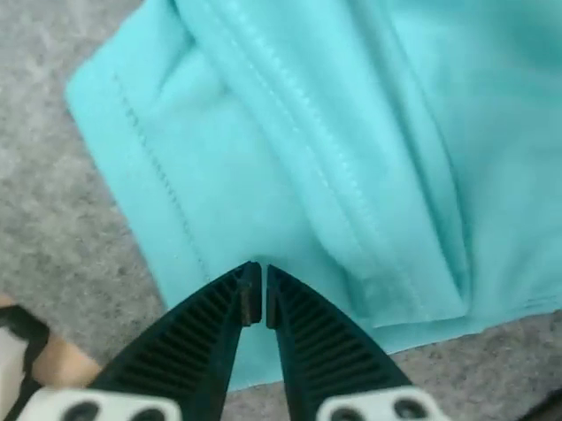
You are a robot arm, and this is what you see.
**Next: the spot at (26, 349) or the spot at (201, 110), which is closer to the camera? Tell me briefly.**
the spot at (201, 110)

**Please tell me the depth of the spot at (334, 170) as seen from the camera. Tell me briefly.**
Estimated at 4.6in.

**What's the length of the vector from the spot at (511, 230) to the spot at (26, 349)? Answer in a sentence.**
They're about 6.6in apart.

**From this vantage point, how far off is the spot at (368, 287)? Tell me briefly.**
5.2in or so.

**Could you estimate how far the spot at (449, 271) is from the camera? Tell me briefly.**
Somewhere near 5.2in.

